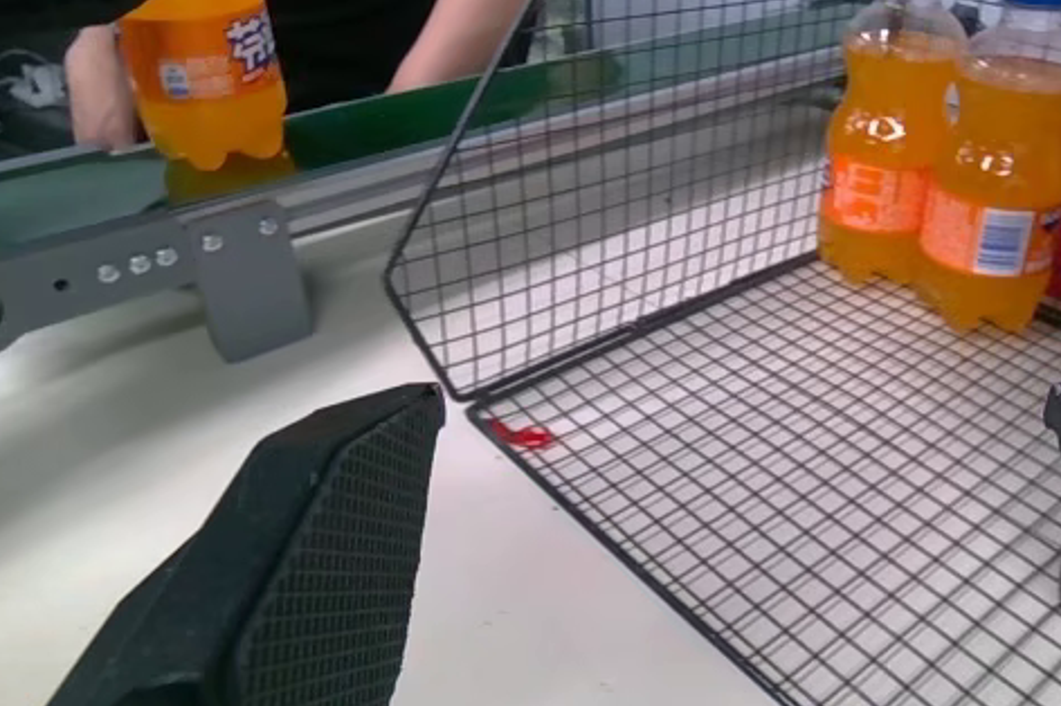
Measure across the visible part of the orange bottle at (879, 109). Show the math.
True size ~ 5.0 cm
Endpoints: (843, 102), (946, 123)
Apparent size = sqrt((946 - 843)**2 + (123 - 102)**2) = 105 px
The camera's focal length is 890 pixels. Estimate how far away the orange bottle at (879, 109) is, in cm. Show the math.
Distance = focal length * true size / apparent size = 890 * 5.0 / 105 = 42.4 cm
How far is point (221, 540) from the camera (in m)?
0.065
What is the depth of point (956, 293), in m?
0.406
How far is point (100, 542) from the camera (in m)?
0.305
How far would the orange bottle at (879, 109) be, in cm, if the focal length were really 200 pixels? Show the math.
Distance = focal length * true size / apparent size = 200 * 5.0 / 105 = 9.5 cm
